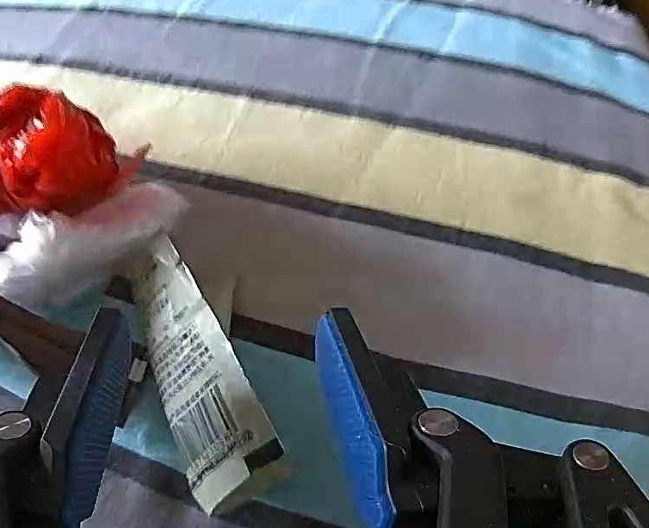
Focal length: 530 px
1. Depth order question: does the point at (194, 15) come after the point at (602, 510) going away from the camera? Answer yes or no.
yes
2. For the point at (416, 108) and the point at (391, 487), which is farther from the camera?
the point at (416, 108)
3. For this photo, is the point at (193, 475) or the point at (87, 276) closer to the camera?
the point at (193, 475)
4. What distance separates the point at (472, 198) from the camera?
18.9 cm
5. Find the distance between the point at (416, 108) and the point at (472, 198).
5.0 cm
